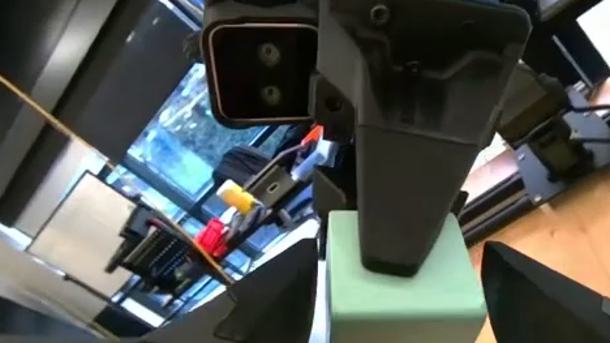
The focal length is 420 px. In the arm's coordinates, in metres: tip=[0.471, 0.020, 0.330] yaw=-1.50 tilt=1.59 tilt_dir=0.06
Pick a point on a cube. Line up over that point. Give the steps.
Cube: at (400, 298)
Going straight down, the gripper lands at: (402, 258)
Gap right in the image ≈ -0.001 m
Gap up in the image ≈ -0.016 m
Image right, in the arm's axes = (cos(yaw), sin(yaw)) = (cos(-1.50), sin(-1.50)) = (0.071, -0.997)
Image up, in the arm's axes = (-sin(yaw), cos(yaw)) = (0.997, 0.071)
Move = gap right · image right + gap up · image up = -0.001 · (0.071, -0.997) + (-0.016) · (0.997, 0.071) = (-0.016, 0.000) m
Goal = tip + move = (0.471, 0.020) + (-0.016, 0.000) = (0.455, 0.020) m
Distance to move = √((-0.016)² + 0.000²) = 0.016 m
Already lined up (within 0.02 m)? 0.016 < 0.02, so yes
